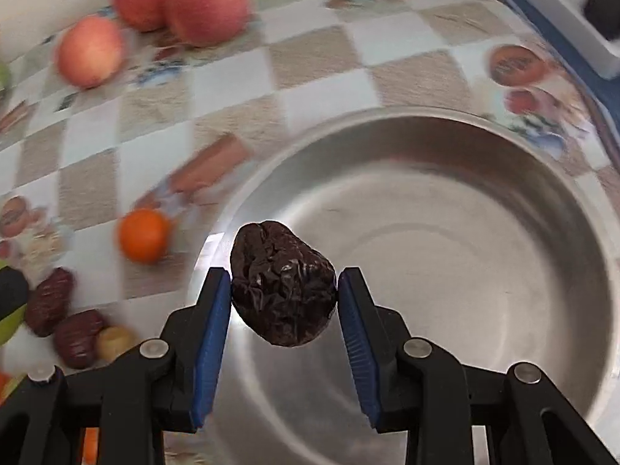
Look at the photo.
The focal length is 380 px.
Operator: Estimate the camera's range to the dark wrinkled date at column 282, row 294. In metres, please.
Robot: 0.113 metres
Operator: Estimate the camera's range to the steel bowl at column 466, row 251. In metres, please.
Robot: 0.191 metres
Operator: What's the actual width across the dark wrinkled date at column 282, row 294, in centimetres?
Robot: 4.2 centimetres
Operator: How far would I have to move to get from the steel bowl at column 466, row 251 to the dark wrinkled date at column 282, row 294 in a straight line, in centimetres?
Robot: 13.0 centimetres
